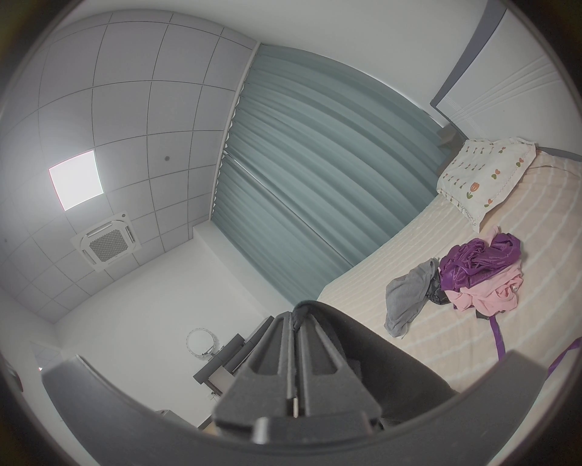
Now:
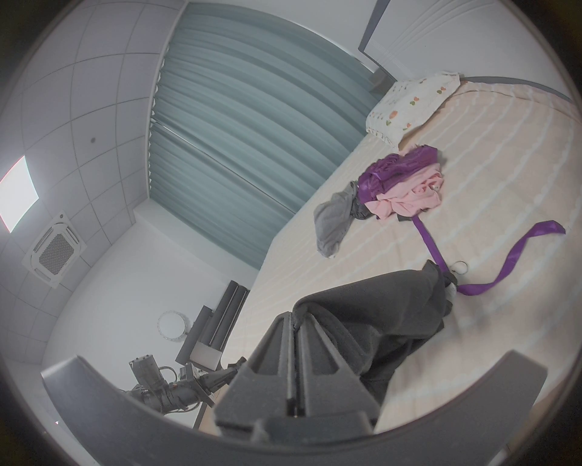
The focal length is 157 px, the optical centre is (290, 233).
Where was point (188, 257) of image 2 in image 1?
[234, 283]
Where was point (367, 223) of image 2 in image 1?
[443, 310]
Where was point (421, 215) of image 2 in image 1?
[498, 316]
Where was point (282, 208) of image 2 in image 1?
[339, 258]
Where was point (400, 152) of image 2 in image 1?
[482, 234]
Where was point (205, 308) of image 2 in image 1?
[238, 336]
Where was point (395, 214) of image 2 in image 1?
[473, 308]
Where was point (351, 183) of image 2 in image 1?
[430, 261]
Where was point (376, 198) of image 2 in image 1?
[458, 290]
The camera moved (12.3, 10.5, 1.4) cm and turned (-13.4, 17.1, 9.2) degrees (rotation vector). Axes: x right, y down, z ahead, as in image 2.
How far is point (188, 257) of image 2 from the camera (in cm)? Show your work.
In image 1: (234, 283)
Lens distortion: too large to triangulate
Depth by eye ≈ 263.1 cm
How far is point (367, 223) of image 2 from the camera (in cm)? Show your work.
In image 1: (443, 310)
Lens distortion: too large to triangulate
Depth by eye ≈ 49.1 cm
